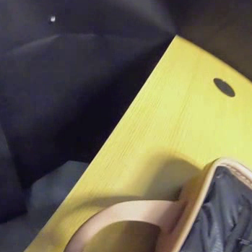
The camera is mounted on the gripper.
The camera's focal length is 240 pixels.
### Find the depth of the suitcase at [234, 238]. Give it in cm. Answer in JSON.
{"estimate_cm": 20.2}

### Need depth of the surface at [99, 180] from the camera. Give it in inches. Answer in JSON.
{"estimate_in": 9.7}

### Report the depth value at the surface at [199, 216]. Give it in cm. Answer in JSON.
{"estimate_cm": 19.9}

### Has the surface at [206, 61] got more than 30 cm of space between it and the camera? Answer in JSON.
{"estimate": true}

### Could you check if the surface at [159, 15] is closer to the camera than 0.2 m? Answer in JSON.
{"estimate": false}

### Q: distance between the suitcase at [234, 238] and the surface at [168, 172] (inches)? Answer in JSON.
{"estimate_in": 4.9}

